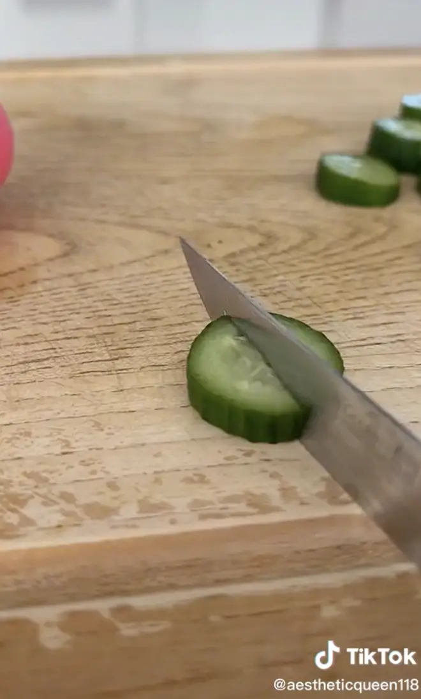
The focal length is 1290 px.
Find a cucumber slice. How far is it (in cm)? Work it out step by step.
Location: (247, 381)
Opposite edges: (186, 368), (342, 372)
Apparent size = sqrt((342 - 186)^2 + (372 - 368)^2) = 156 px
Actual size: about 4.0 cm
Distance from the camera = focal length * actual size / apparent size = 1290 * 4.0 / 156 = 33.1 cm
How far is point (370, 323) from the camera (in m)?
0.371
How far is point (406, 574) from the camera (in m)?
0.308
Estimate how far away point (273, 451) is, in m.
0.327
